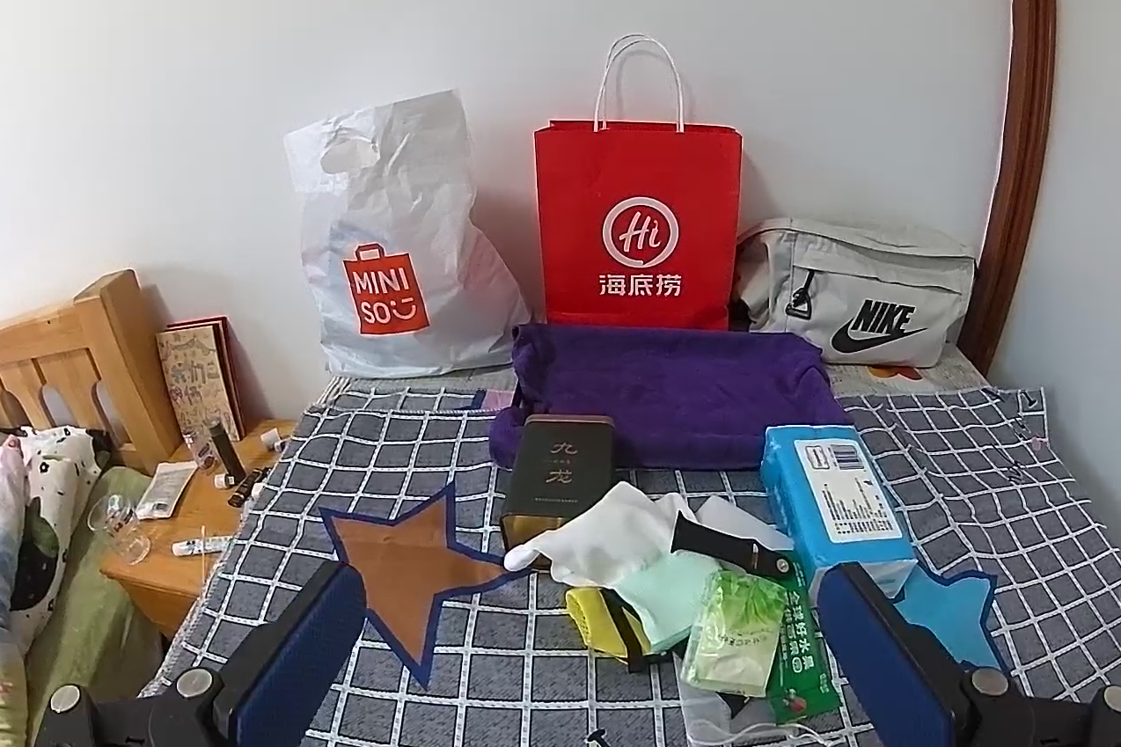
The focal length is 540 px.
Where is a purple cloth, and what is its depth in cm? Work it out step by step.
Position in the image: (687, 398)
Opposite edges: (515, 394), (834, 400)
Size in the image = sqrt((834 - 515)^2 + (400 - 394)^2) = 319 px
Actual size ≈ 33.9 cm
Distance = focal length * actual size / size in the image = 540 * 33.9 / 319 = 57.4 cm
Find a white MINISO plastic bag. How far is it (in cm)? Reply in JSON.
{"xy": [413, 290], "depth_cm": 53.0}
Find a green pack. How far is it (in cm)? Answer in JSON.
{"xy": [800, 684], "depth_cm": 31.1}
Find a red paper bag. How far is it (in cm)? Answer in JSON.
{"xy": [638, 203], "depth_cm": 56.7}
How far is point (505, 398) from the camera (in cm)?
59.7
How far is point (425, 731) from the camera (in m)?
0.296
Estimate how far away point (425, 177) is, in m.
0.474
